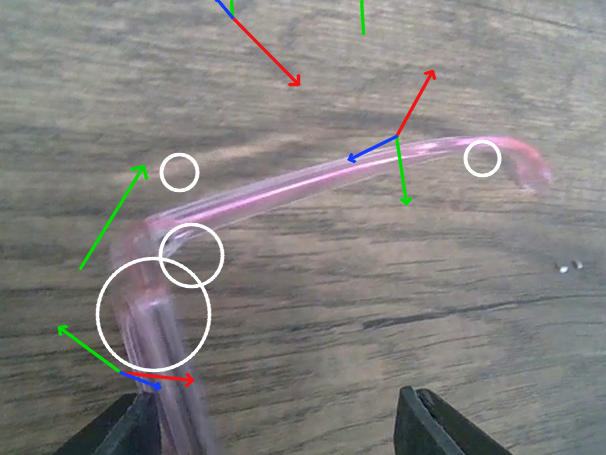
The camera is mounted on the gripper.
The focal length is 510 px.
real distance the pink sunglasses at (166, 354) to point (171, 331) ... 0.2 inches
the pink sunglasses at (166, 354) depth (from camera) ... 4.4 inches
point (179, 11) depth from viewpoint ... 5.5 inches
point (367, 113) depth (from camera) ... 6.2 inches
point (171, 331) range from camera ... 4.5 inches
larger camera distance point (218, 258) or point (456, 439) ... point (218, 258)
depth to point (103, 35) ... 5.0 inches
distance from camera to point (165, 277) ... 4.6 inches
